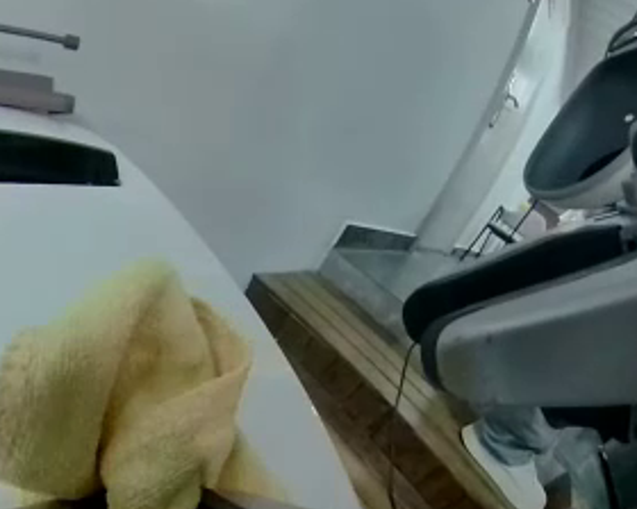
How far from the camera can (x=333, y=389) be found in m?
0.882

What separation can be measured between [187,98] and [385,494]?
88.8 centimetres

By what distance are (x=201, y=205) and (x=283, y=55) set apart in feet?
1.113

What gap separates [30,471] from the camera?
4.7 centimetres

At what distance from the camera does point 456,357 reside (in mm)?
98

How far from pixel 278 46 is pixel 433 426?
0.890m

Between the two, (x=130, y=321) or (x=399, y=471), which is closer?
(x=130, y=321)

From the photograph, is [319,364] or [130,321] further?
[319,364]

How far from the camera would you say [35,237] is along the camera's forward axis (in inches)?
6.16

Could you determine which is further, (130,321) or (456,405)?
(456,405)

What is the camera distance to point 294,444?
174mm

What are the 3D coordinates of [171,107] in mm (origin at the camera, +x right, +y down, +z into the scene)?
(-220, -253, 532)

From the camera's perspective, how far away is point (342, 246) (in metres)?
1.327

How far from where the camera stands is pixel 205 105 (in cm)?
58.5

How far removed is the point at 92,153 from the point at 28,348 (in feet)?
0.860

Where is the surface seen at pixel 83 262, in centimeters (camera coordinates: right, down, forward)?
(-13.3, 0.0, 16.8)

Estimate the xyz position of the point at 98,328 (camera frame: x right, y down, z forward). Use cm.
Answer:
(-4.6, 1.5, 6.2)

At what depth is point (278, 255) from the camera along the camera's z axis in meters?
1.053

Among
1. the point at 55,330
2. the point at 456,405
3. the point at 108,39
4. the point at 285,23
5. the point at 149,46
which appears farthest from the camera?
the point at 456,405

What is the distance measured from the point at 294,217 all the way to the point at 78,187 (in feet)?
2.586

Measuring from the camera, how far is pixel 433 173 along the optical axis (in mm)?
1714

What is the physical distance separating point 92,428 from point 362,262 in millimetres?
1319

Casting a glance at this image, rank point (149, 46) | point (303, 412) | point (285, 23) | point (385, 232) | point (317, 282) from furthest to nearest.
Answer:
point (385, 232)
point (317, 282)
point (285, 23)
point (149, 46)
point (303, 412)
